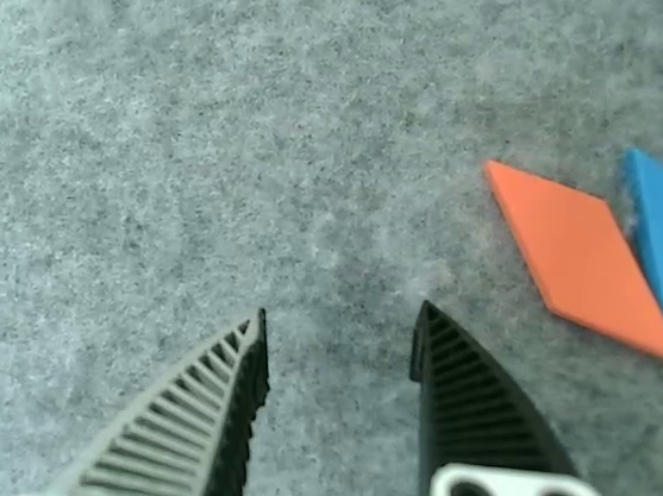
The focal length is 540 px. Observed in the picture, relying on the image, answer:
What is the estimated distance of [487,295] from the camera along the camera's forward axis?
163mm

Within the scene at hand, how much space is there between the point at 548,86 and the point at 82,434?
186 millimetres

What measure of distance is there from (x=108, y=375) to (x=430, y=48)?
152 millimetres

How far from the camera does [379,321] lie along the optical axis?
16.5 cm

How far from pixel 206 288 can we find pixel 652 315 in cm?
13.1

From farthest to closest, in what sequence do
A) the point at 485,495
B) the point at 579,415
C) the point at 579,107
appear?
the point at 579,107, the point at 579,415, the point at 485,495

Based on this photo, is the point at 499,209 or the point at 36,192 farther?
the point at 36,192

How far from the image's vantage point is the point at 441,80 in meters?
0.181

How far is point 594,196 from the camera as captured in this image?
0.166m

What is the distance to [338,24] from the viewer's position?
190 mm

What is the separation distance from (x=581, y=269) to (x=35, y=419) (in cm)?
17.5

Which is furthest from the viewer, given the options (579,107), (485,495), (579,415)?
(579,107)

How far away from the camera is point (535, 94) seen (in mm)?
176

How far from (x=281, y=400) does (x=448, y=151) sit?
95 mm

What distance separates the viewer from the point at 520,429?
0.089 metres

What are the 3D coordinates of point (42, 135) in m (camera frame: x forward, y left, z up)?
(0.195, 0.104, 0.041)

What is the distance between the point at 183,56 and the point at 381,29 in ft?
0.232

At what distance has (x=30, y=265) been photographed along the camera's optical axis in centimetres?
18.4

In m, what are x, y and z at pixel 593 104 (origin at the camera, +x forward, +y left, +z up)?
(0.174, -0.083, 0.046)

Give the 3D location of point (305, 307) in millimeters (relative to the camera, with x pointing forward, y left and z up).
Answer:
(169, 8, -19)

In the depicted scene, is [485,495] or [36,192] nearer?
[485,495]

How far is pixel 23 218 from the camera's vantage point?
0.189m

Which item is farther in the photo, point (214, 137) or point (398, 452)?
point (214, 137)
